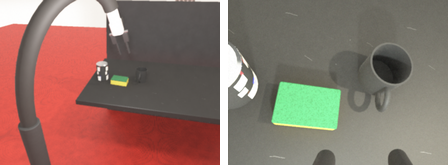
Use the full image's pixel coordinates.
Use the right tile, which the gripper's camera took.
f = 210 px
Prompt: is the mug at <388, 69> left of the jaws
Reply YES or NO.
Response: NO.

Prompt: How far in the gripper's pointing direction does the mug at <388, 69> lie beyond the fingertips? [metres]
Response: 0.270 m.

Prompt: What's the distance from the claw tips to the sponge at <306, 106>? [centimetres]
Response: 19.9 cm.

